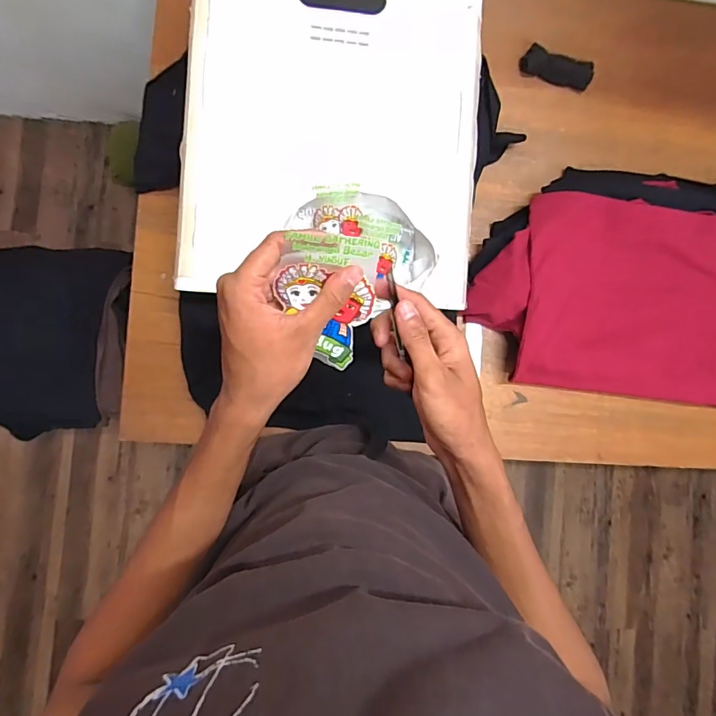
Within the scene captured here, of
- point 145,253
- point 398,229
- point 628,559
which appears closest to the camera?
point 398,229

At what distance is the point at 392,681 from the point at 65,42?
7.463 feet

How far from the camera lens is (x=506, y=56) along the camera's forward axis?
824 mm

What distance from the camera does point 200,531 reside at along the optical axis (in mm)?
339

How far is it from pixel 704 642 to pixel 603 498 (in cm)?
66.2

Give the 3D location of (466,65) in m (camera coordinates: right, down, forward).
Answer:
(0.152, -0.410, 0.623)

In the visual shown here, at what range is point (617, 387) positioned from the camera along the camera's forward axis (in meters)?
0.803

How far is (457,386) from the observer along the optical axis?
1.089 ft

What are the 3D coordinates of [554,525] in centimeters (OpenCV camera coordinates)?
(71.0, 60.4, 160.2)

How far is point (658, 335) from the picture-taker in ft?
2.619

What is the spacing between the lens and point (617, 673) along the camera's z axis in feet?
5.359

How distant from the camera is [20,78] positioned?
1.677 metres

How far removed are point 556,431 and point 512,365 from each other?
14.8cm

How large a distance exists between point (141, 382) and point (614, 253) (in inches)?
32.69

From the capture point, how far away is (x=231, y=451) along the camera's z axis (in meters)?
0.332

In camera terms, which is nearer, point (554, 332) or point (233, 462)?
point (233, 462)

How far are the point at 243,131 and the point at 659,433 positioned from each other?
0.869 m

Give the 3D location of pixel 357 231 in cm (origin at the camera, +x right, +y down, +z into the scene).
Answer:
(0.0, -16.2, 57.2)

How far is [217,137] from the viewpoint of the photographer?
1.972ft

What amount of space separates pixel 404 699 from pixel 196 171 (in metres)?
0.617

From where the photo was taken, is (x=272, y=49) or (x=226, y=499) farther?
(x=272, y=49)

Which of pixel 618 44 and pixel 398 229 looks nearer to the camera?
pixel 398 229

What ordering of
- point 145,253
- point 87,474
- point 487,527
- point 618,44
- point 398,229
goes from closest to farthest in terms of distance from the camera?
1. point 487,527
2. point 398,229
3. point 145,253
4. point 618,44
5. point 87,474
